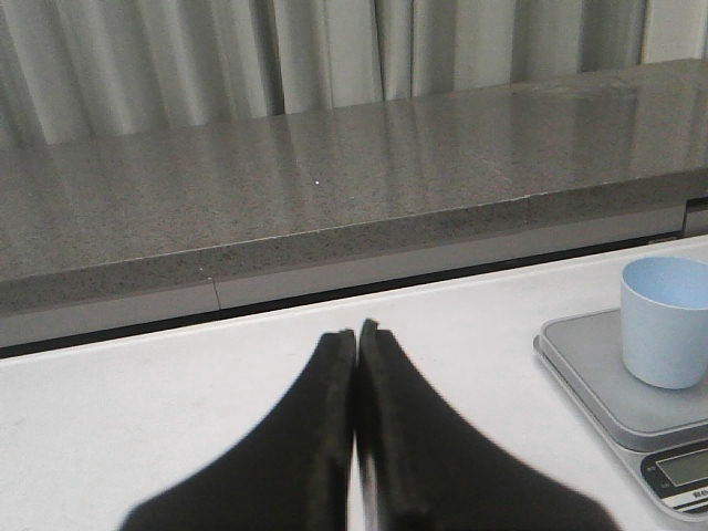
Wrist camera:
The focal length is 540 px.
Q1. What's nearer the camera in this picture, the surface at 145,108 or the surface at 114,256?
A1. the surface at 114,256

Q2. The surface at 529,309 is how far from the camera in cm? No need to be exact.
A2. 59 centimetres

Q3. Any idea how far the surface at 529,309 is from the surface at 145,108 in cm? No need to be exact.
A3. 89 centimetres

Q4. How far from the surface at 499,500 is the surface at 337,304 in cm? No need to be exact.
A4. 58 centimetres

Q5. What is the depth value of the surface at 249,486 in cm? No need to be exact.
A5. 6 centimetres

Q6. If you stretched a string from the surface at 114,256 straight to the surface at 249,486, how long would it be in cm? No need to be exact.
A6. 60 centimetres

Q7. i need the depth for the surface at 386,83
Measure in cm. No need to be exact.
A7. 118 centimetres

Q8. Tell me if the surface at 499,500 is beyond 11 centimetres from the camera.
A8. no

